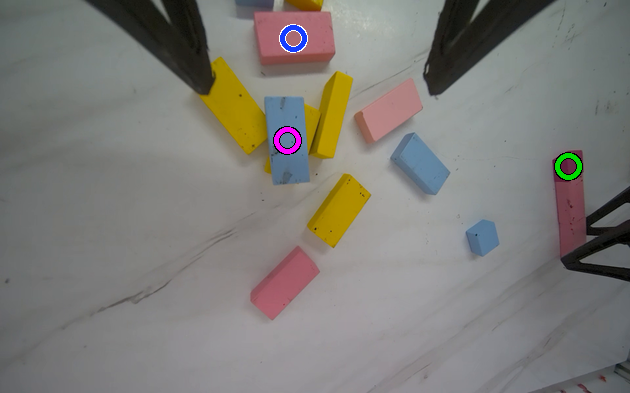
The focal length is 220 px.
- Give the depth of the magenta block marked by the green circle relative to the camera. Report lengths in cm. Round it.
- 28 cm
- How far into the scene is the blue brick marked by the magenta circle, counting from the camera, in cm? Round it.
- 17 cm
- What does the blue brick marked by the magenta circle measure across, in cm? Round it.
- 3 cm
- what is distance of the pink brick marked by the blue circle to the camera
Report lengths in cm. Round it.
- 17 cm
